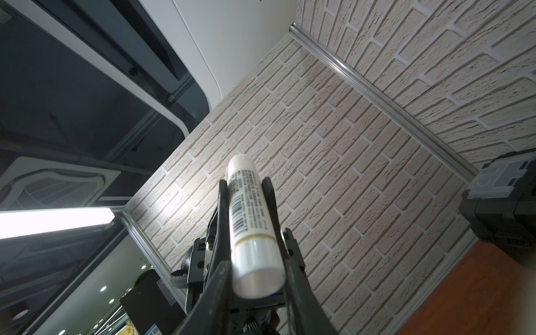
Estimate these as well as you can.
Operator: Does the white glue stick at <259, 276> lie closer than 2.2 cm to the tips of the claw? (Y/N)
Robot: Y
